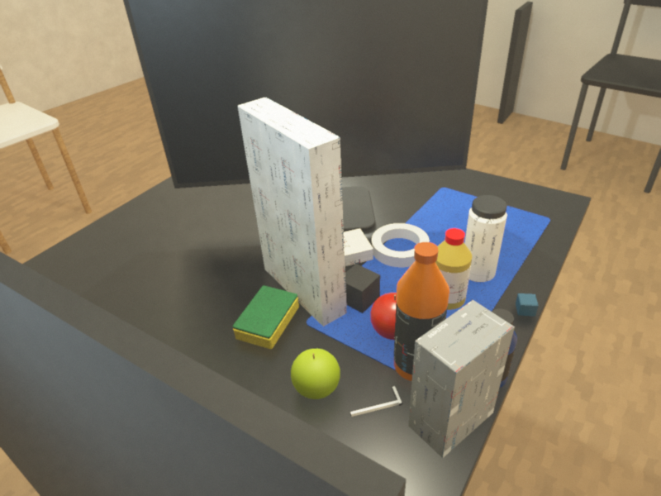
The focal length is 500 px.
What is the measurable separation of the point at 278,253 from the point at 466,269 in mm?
318

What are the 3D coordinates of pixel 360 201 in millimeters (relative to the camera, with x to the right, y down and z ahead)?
(68, -105, 1125)

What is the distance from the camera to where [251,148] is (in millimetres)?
785

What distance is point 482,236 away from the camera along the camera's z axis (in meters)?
0.838

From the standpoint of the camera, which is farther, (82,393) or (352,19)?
(352,19)

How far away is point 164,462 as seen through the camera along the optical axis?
0.374 metres

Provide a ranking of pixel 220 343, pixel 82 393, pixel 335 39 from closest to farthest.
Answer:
pixel 82 393 < pixel 220 343 < pixel 335 39

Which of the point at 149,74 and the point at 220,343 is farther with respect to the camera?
the point at 149,74

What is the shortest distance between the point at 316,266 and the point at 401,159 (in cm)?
39.0

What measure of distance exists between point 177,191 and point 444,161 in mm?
635

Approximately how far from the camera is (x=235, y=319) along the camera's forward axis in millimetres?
864

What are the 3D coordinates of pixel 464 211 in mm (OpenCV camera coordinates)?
(291, -80, 1087)

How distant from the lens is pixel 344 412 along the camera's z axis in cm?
70.7

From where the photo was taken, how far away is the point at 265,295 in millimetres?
862

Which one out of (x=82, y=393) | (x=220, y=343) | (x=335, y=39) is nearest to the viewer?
(x=82, y=393)

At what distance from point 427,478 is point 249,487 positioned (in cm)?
40.2

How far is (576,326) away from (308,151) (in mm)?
1395

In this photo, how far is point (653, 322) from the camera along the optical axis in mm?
1675

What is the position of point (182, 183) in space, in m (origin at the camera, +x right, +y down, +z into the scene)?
(-0.311, -0.136, 1.052)

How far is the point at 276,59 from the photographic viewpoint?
2.975 feet

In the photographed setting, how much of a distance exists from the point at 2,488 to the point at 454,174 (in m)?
1.432

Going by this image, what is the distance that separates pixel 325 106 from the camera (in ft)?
3.165
